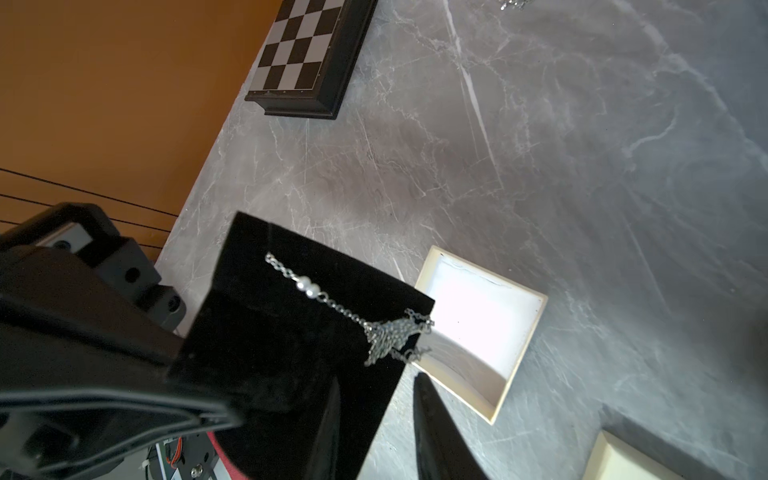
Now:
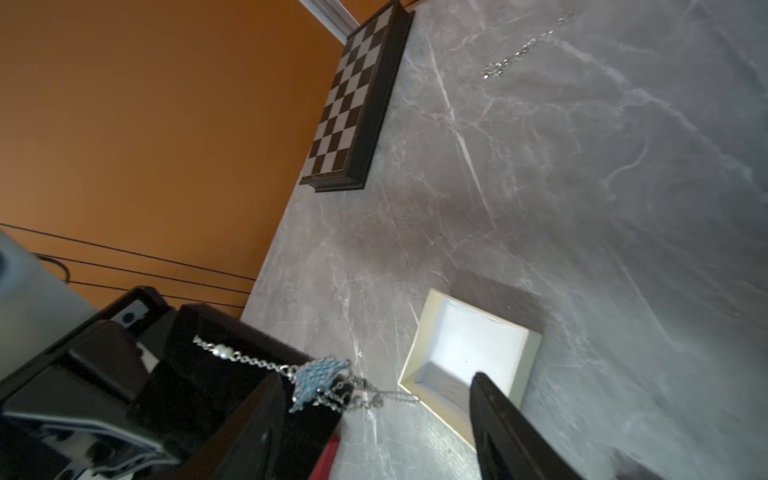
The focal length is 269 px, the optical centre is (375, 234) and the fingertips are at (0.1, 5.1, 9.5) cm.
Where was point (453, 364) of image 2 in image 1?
[444, 326]
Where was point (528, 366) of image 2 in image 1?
[533, 329]
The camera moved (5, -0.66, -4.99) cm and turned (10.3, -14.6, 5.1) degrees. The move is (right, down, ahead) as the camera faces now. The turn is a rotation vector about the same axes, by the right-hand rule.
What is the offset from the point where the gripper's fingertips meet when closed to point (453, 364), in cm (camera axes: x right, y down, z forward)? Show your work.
In image 1: (444, 326)
Lens distortion: small
Without the rotation = (444, 326) rotated by (-10.3, 14.6, -5.1) degrees = (547, 388)
Parallax in x = 547 - 453 = 94 px
Pixels from centre = 547 - 375 = 172 px
Depth = (focal length × move right - pixels from centre × move ahead) / parallax = (269 × 5 - 172 × (-4.99)) / 94 = (1345 - (-858.28)) / 94 = 2203.28 / 94 = 23.4 cm
Right of the camera ≈ 6.8 cm
Down from the camera ≈ 10.5 cm
Offset = (right, down, depth) - fingertips = (6.8, 10.5, 23.4) - (0.1, 5.1, 9.5) = (6.7, 5.4, 13.9) cm
Is that point where the fingertips would close? no
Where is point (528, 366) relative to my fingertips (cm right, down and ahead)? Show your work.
In image 1: (533, 329)
Lens distortion: small
Without the rotation = (533, 329) rotated by (-10.3, 14.6, -5.1) degrees = (682, 396)
Parallax in x = 682 - 528 = 154 px
Pixels from centre = 682 - 375 = 307 px
Depth = (focal length × move right - pixels from centre × move ahead) / parallax = (269 × 5 - 307 × (-4.99)) / 154 = (1345 - (-1531.93)) / 154 = 2876.93 / 154 = 18.7 cm
Right of the camera ≈ 10.7 cm
Down from the camera ≈ 8.5 cm
Offset = (right, down, depth) - fingertips = (10.7, 8.5, 18.7) - (0.1, 5.1, 9.5) = (10.6, 3.4, 9.2) cm
Is that point where the fingertips would close? no
